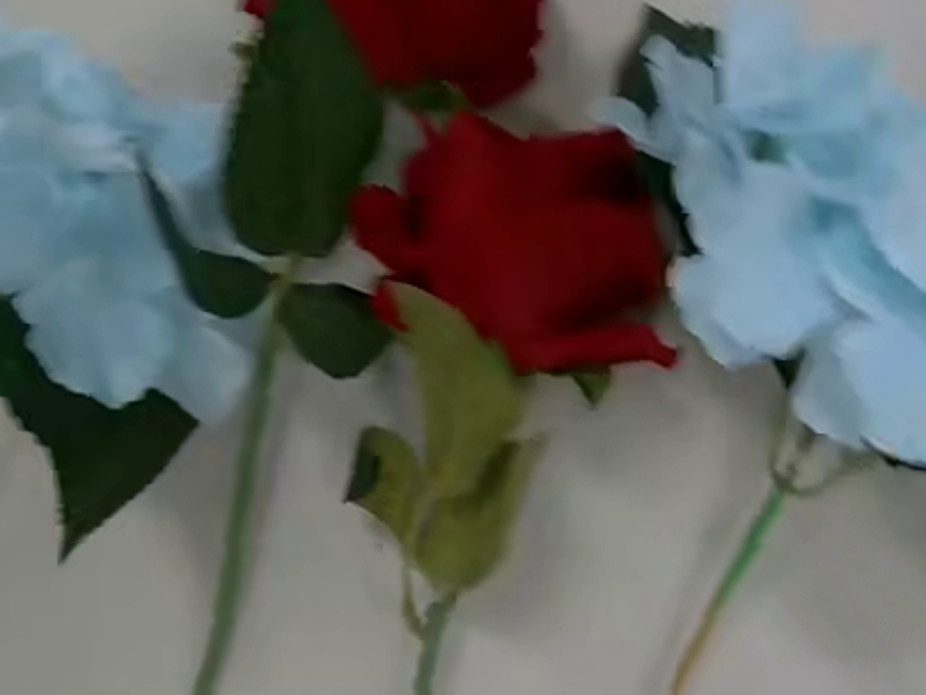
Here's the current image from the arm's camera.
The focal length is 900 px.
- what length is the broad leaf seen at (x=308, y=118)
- The true length of the broad leaf seen at (x=308, y=118), not its pixel size, is 5.5 cm.
